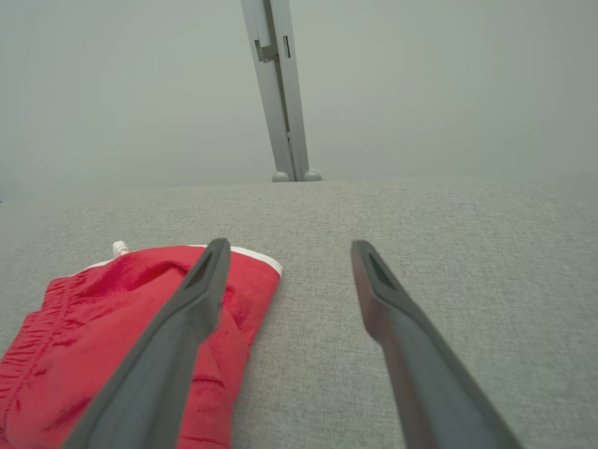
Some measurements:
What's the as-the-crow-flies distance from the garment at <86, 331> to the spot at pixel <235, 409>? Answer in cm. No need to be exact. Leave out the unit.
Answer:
9
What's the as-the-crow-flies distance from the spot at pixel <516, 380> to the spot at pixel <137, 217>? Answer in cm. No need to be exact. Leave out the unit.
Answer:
37
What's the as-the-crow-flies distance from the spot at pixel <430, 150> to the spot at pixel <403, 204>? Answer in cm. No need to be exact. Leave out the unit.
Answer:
36
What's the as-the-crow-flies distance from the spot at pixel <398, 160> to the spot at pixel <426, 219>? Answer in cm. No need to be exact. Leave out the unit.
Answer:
38
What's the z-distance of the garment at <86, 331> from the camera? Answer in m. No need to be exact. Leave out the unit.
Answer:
0.15
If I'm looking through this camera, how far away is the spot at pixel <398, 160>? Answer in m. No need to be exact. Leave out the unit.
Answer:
0.63
